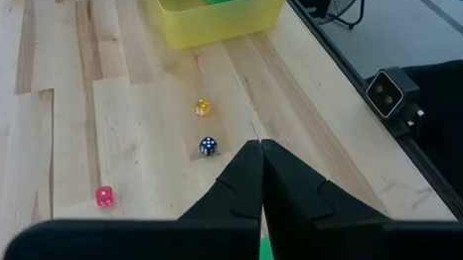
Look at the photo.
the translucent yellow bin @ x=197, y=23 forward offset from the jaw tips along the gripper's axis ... 333 mm
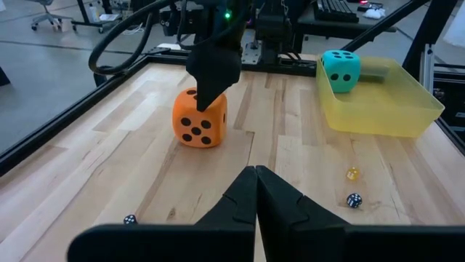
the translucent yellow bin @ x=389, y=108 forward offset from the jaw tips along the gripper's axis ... 299 mm
